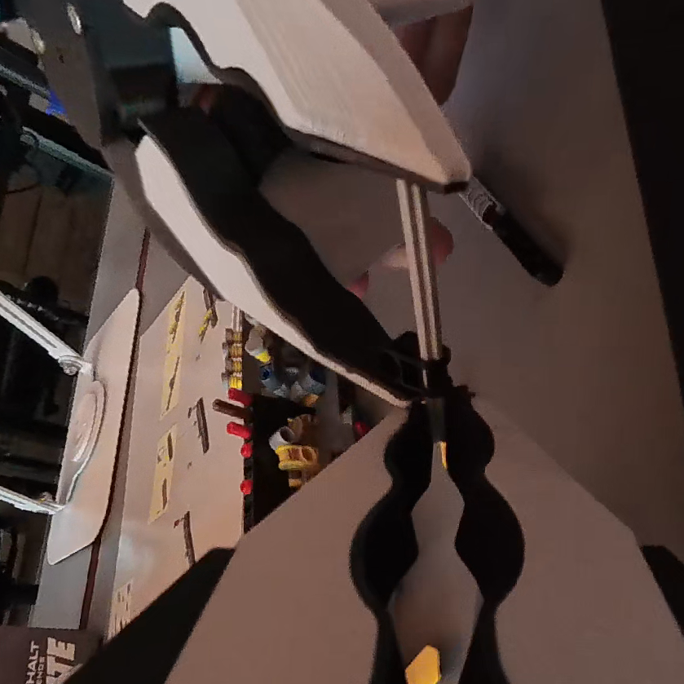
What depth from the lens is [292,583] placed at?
8.6cm

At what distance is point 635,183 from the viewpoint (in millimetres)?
188

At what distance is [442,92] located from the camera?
0.217 m

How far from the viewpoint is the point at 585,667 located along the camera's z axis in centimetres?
6.7

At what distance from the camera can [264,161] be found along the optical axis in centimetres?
18.1

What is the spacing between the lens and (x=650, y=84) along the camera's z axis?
0.171 metres
